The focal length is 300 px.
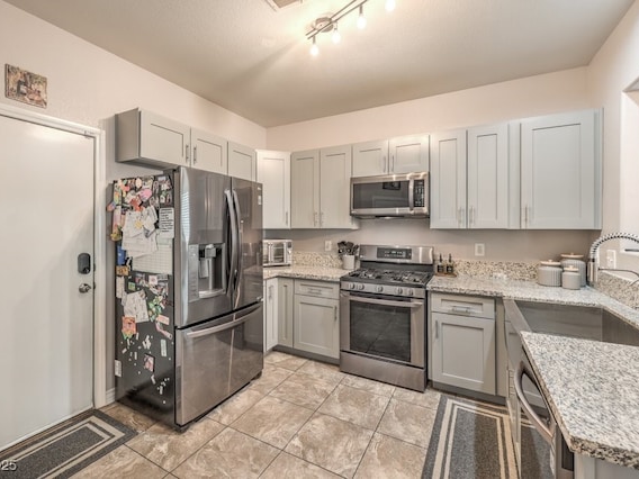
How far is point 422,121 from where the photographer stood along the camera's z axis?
306 centimetres

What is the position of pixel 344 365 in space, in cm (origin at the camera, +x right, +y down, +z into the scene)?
(23, 115, 275)

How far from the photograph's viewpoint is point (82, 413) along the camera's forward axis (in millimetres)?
2115

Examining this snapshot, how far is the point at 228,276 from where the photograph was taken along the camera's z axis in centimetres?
223

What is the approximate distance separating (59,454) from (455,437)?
2.38 m

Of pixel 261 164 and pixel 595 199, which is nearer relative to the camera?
pixel 595 199

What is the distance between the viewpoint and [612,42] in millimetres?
2084

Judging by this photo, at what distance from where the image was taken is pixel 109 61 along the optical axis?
2257 millimetres

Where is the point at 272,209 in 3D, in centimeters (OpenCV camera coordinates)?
(-54, -34, 342)

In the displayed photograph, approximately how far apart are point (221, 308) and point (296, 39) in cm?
199

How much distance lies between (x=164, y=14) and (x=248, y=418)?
2.70 meters

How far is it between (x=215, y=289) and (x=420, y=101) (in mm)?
2653

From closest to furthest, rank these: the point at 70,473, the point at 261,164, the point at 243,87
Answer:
1. the point at 70,473
2. the point at 243,87
3. the point at 261,164

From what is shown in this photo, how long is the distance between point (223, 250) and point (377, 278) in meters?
1.35

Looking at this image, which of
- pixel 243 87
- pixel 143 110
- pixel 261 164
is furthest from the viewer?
pixel 261 164

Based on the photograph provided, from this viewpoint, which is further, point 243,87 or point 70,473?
point 243,87

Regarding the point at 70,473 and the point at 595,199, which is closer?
the point at 70,473

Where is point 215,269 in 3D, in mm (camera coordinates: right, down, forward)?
(-770, 219, 2205)

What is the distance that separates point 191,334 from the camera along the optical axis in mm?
1951

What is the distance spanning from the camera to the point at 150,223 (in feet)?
6.50

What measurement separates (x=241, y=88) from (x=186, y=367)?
8.00 ft

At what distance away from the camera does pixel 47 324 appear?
196cm

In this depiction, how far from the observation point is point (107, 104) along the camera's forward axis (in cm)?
225
